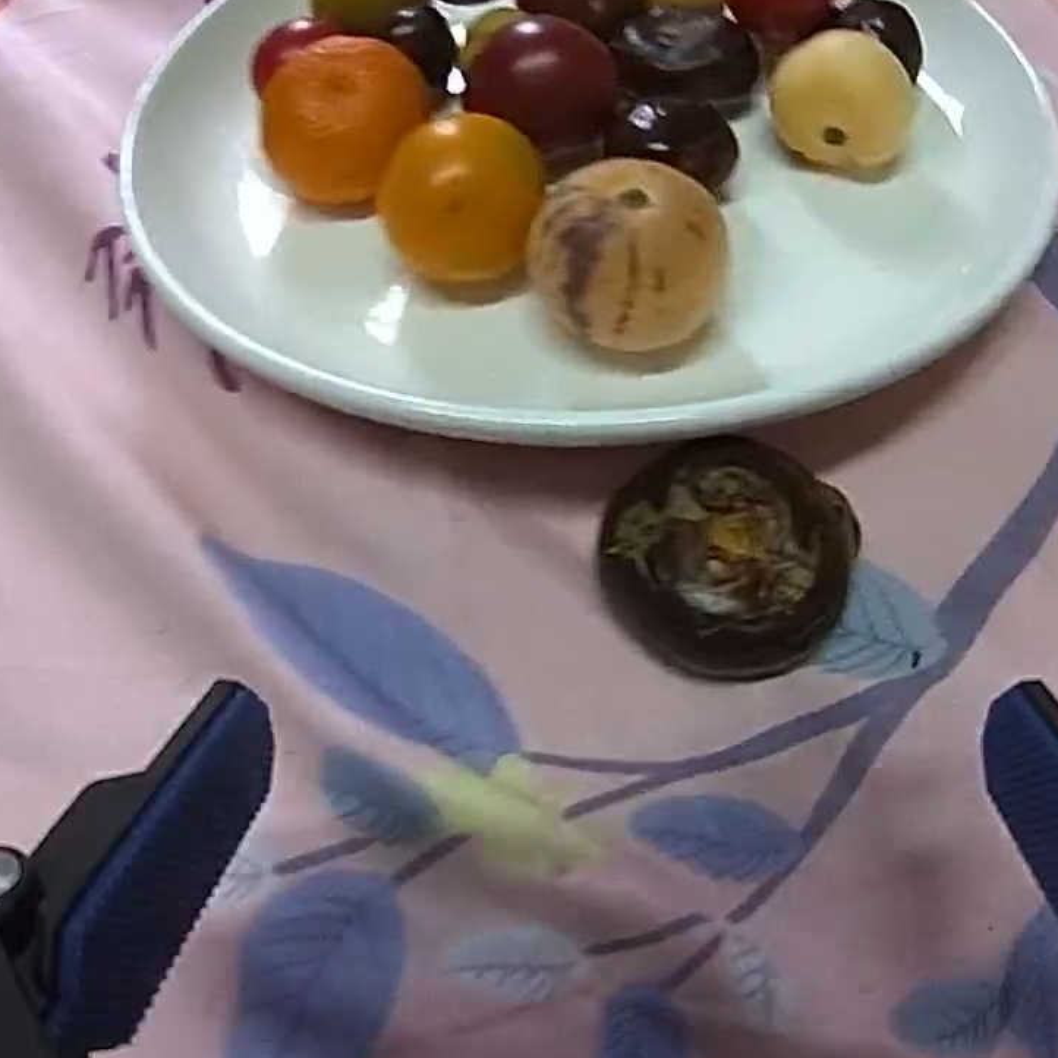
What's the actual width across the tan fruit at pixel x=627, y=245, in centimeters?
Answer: 4.0 centimeters.
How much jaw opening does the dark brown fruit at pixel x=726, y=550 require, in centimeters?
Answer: 4.5 centimeters.
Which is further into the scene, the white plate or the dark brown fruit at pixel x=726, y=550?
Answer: The white plate.
